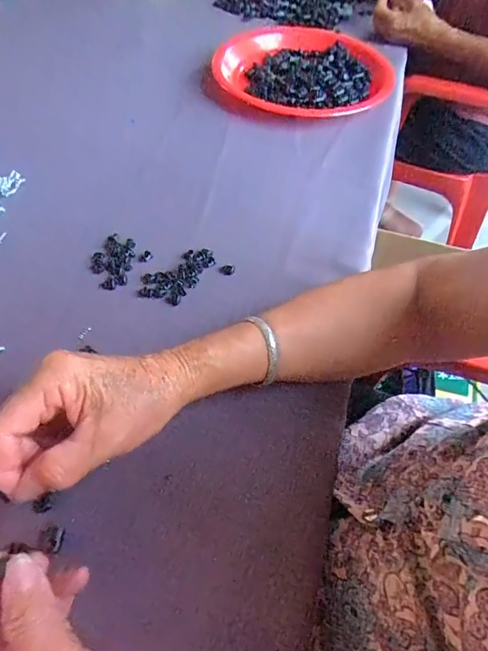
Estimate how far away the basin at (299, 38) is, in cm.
62.1
